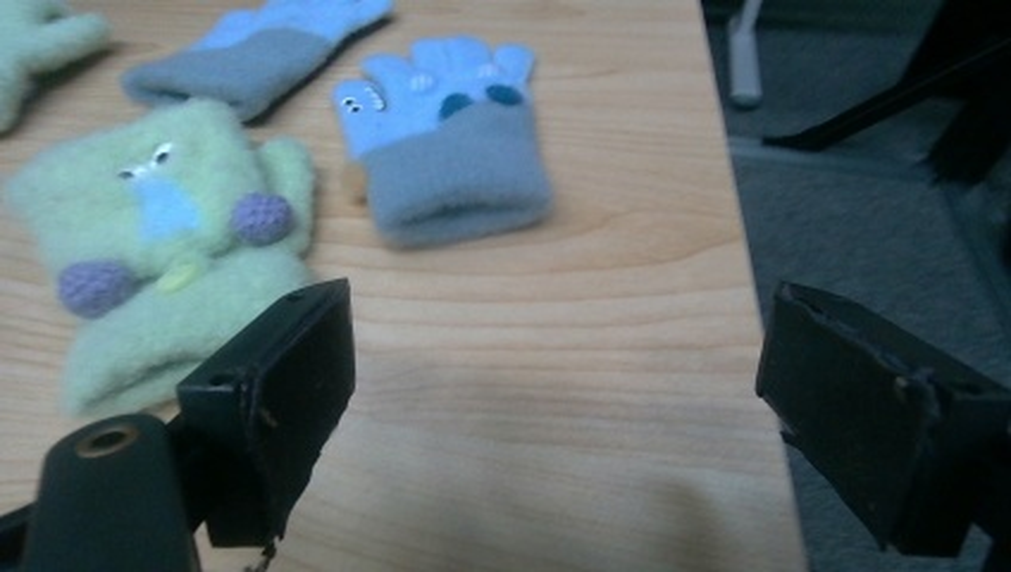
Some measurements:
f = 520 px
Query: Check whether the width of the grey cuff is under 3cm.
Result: no
